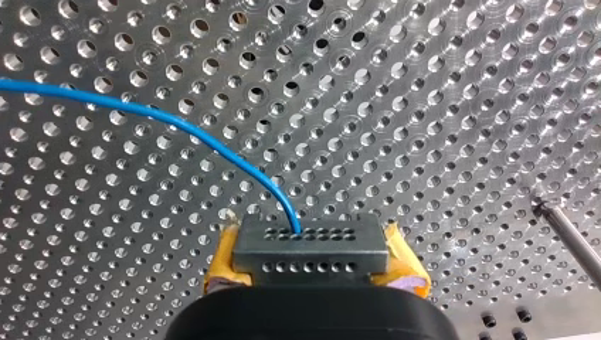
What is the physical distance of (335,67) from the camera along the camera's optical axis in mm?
233

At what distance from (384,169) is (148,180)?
5.92 inches

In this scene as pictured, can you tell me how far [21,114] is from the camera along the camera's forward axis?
242 millimetres

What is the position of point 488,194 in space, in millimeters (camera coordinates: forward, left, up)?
(288, -125, -9)

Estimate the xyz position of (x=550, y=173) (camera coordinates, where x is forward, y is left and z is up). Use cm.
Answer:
(28.0, -16.2, 0.6)

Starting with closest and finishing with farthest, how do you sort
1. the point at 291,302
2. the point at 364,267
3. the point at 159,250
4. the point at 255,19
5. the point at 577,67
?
the point at 291,302 → the point at 364,267 → the point at 255,19 → the point at 577,67 → the point at 159,250

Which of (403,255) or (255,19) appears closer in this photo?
(403,255)

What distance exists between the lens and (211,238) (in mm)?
300

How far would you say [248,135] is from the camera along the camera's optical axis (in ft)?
0.835

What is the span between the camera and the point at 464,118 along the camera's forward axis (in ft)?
0.833

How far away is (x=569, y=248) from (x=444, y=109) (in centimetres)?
12.2

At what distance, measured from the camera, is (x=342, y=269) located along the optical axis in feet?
0.366

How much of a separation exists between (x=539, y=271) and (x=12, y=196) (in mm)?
379

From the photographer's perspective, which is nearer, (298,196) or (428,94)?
(428,94)

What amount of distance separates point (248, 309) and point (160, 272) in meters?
0.261

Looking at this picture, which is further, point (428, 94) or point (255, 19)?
point (428, 94)

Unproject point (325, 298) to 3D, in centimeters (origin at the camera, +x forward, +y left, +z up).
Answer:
(8.2, -0.4, -2.2)

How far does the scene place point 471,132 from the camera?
260 mm

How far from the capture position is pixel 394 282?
0.112 m

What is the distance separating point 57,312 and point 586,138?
39.9 centimetres

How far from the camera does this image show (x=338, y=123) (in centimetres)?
25.3

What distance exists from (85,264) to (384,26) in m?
0.259

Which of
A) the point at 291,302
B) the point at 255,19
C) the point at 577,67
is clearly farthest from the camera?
the point at 577,67
